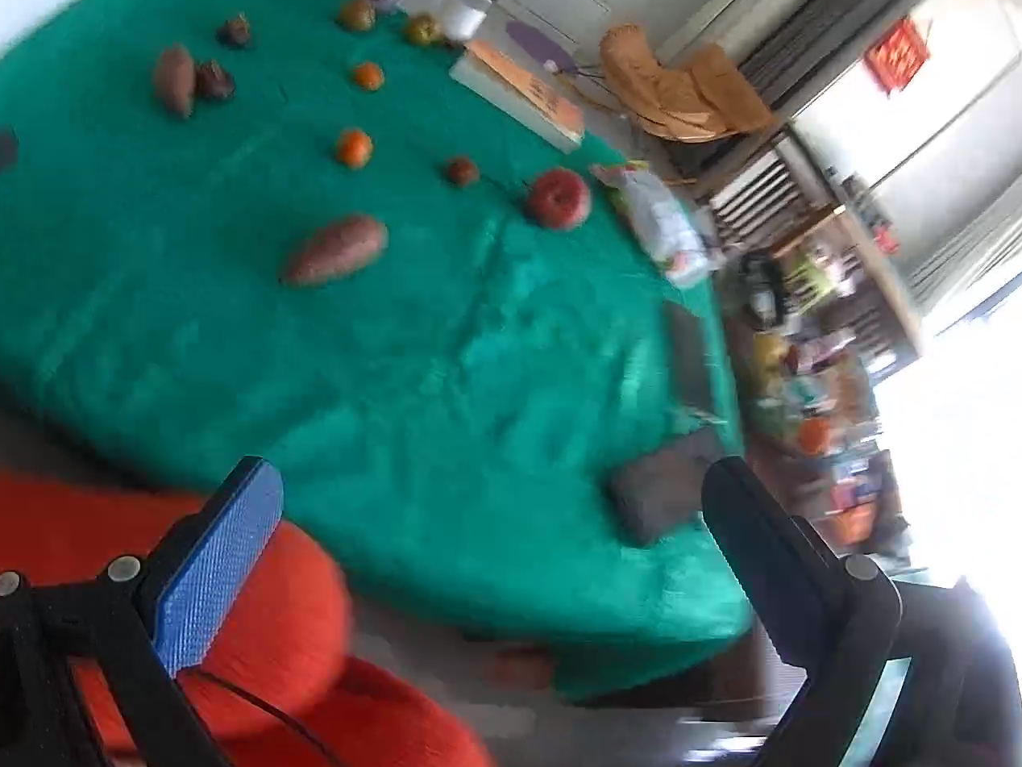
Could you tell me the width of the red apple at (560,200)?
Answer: Roughly 71 mm.
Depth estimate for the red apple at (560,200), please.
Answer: It's about 510 mm away.
